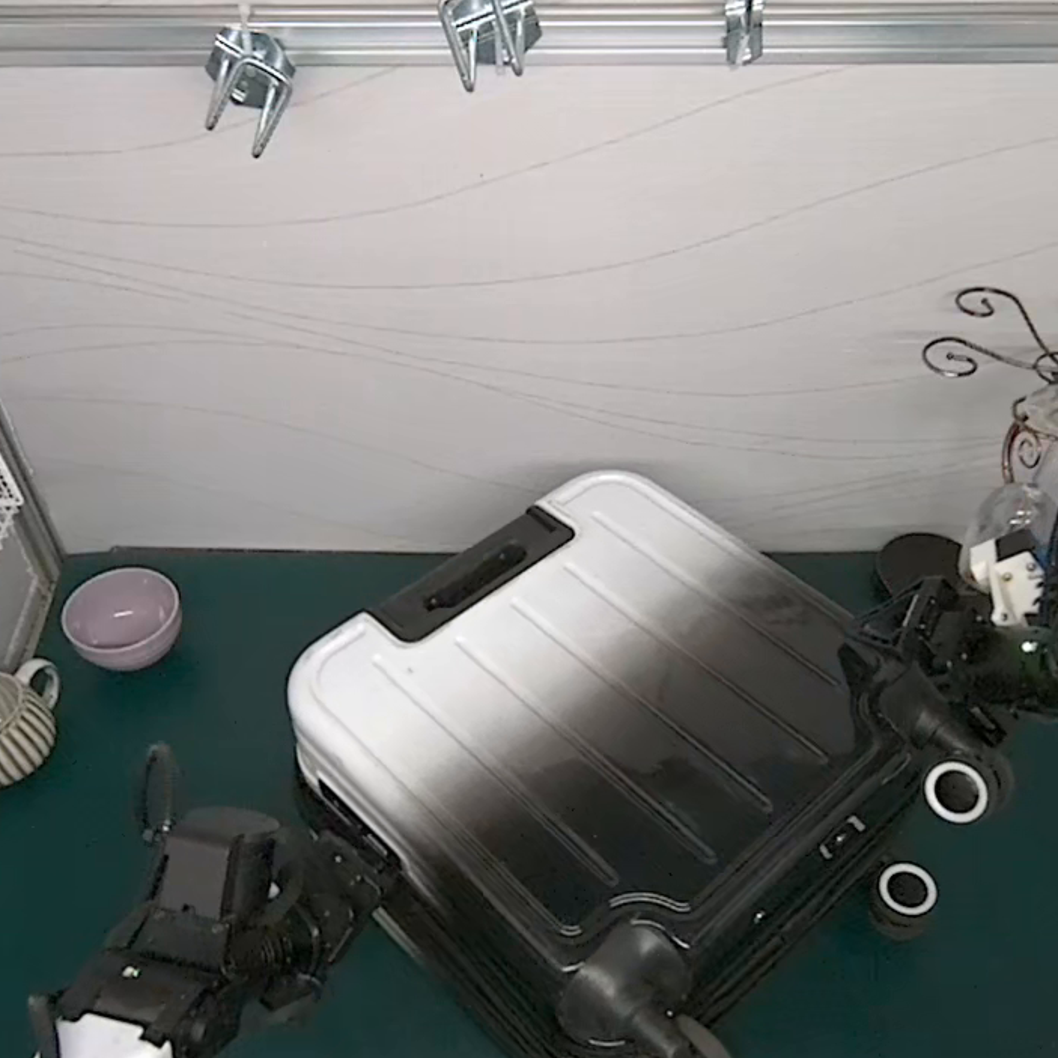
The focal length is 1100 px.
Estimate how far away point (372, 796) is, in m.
0.797
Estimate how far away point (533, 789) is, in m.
0.786
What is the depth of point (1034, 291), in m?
1.019
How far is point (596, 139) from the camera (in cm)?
92.4
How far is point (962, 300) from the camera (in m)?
1.008
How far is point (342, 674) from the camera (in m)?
0.851
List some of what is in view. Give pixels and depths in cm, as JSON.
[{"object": "small metal hook clamp", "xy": [744, 36], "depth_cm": 79.6}, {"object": "purple ceramic bowl", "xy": [121, 617], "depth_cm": 114.6}]
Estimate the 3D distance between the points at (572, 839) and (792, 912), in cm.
19.3
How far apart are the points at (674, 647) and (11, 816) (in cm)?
63.8
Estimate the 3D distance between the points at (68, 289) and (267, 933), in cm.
64.4
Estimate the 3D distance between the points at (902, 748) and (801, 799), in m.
0.095
